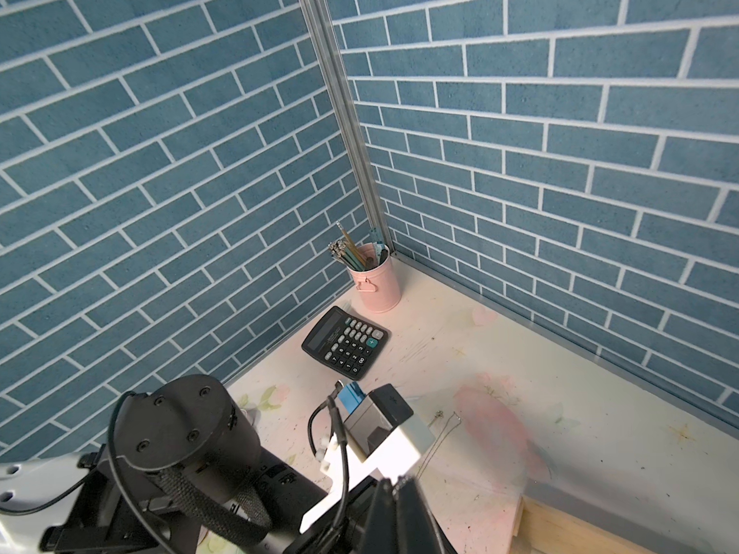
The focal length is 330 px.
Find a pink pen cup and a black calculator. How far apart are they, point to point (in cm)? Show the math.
Pink pen cup: at (376, 283), depth: about 68.2 cm
Black calculator: at (343, 342), depth: about 67.6 cm
Gap across the image: about 13.2 cm
Depth gap = 68.2 - 67.6 = 0.6 cm
Total distance = sqrt(gap across the image^2 + depth gap^2) = sqrt(13.2^2 + 0.6^2) = 13.2 cm
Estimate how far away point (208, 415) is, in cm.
19.8
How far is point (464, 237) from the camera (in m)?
0.660
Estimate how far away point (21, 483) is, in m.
0.202
